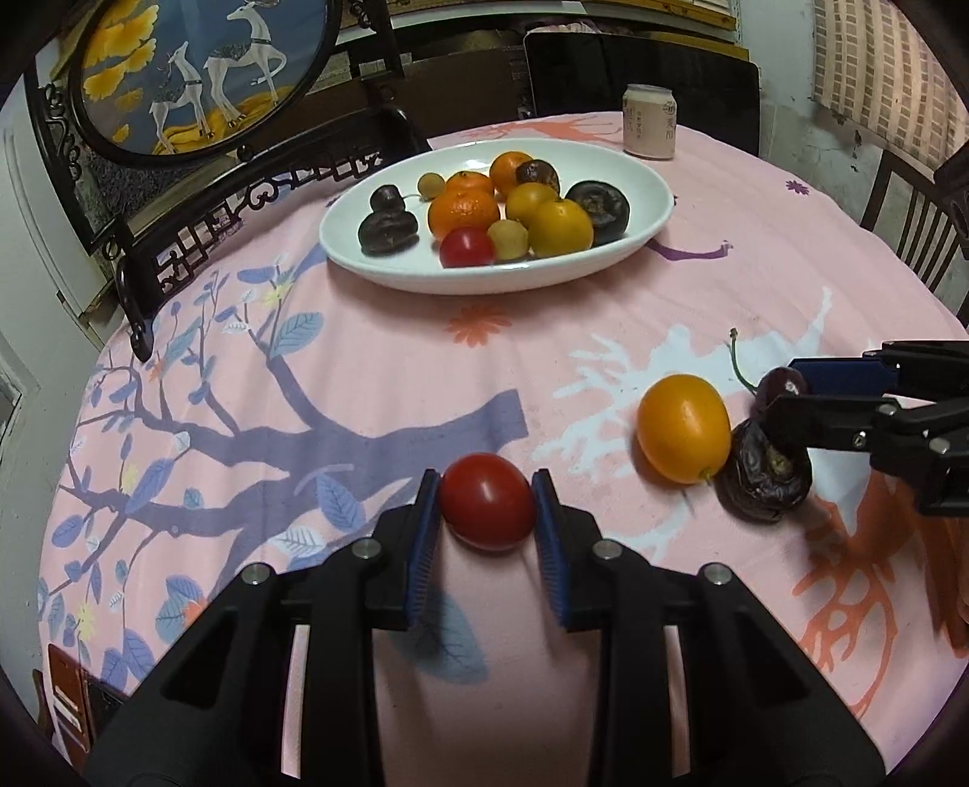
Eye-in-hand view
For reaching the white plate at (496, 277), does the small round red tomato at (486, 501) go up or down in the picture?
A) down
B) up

B

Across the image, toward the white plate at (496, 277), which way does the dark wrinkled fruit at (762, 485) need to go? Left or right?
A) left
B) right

A

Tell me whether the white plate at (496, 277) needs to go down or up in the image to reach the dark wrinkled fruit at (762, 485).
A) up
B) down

B

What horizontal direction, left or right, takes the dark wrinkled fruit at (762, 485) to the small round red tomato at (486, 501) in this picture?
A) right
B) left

B

